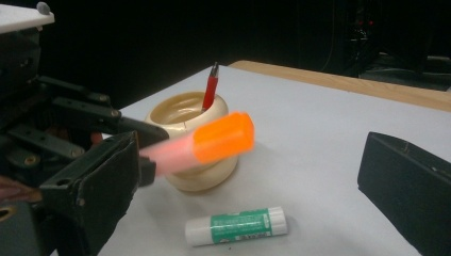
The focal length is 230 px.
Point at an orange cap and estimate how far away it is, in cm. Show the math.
Position in the image: (222, 139)
Opposite edges: (193, 147), (253, 127)
Span in pixels = √((253 - 193)² + (147 - 127)²) = 63 px
Real span ≈ 4.0 cm
Depth = focal length × real span / span in pixels = 230 × 4.0 / 63 = 14.6 cm
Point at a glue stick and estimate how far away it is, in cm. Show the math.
Position in the image: (259, 223)
Opposite edges: (185, 234), (285, 220)
Span in pixels = √((285 - 185)² + (234 - 220)²) = 101 px
Real span ≈ 9.5 cm
Depth = focal length × real span / span in pixels = 230 × 9.5 / 101 = 21.6 cm
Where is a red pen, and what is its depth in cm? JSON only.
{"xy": [211, 92], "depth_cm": 27.5}
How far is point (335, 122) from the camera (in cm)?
34.9
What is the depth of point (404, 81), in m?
1.551
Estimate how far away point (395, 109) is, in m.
0.344
